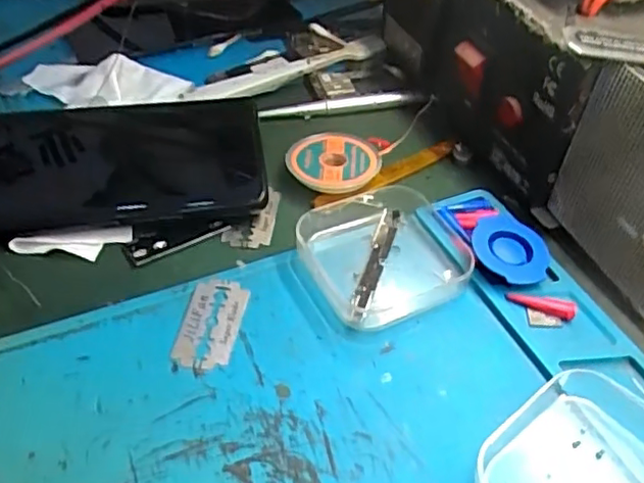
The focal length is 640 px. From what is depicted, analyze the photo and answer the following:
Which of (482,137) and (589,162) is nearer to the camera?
(589,162)

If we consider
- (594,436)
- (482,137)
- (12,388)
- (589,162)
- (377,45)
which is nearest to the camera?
(594,436)

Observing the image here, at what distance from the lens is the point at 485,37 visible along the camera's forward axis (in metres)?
0.293

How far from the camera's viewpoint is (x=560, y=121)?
262 millimetres

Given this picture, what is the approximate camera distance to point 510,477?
20.4 centimetres

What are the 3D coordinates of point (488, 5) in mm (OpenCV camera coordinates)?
(73, -103, 276)

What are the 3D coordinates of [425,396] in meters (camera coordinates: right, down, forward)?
(0.038, 0.057, 0.230)

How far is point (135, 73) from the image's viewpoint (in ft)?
1.176

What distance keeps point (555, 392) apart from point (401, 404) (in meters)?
0.056

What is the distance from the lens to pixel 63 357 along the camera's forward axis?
0.242 m

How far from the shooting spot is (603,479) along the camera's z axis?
20.3 centimetres

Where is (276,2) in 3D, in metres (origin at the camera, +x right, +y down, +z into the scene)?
(-0.030, -0.161, 0.441)

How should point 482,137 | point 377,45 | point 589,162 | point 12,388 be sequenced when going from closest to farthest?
point 12,388 → point 589,162 → point 482,137 → point 377,45

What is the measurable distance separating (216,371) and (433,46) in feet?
0.619

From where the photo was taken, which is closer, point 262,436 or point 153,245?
point 262,436

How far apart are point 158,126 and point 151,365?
0.142 meters

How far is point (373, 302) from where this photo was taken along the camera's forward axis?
0.256m

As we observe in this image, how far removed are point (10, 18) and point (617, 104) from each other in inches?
13.74

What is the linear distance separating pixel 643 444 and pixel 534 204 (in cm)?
12.1

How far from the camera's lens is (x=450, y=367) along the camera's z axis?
0.785ft

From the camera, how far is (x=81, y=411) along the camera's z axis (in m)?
0.228

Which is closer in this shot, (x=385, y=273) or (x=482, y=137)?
(x=385, y=273)

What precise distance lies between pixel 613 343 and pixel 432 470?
9.2cm
